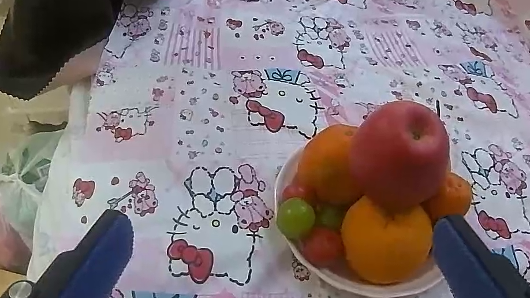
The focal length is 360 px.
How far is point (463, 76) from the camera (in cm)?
53.0
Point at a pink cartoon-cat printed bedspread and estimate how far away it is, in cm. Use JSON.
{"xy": [395, 43], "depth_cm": 59.1}
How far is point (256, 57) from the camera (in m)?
0.53
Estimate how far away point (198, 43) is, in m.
0.54
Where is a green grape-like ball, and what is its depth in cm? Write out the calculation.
Location: (296, 216)
Opposite edges: (280, 203), (309, 232)
Apparent size = sqrt((309 - 280)^2 + (232 - 203)^2) = 41 px
Real size ≈ 3.5 cm
Distance = focal length * real size / apparent size = 360 * 3.5 / 41 = 30.7 cm
